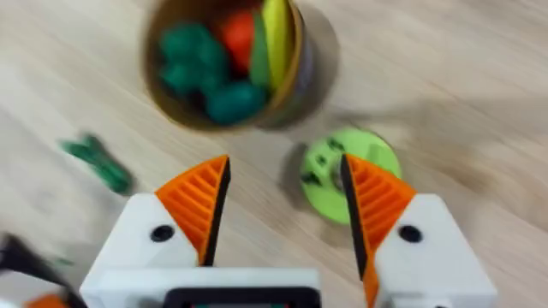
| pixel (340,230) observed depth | 309 mm |
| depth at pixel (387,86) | 288 mm |
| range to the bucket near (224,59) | 263 mm |
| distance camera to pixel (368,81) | 293 mm |
